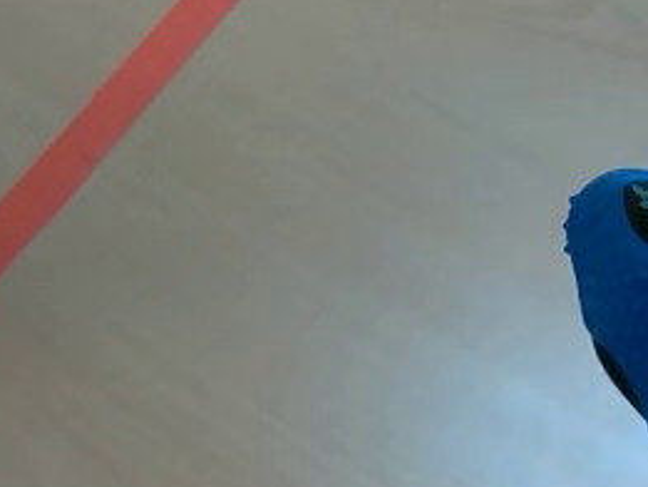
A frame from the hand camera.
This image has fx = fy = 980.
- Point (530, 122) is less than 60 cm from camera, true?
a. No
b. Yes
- b. Yes
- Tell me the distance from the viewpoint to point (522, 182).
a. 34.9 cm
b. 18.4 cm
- a. 34.9 cm
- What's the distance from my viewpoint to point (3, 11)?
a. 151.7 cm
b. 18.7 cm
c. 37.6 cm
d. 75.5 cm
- c. 37.6 cm
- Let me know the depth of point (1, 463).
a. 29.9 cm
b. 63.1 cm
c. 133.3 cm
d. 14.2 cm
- a. 29.9 cm
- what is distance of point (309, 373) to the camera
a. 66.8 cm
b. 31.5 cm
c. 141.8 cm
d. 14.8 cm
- b. 31.5 cm
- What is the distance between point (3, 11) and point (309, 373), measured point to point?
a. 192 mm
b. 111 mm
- a. 192 mm
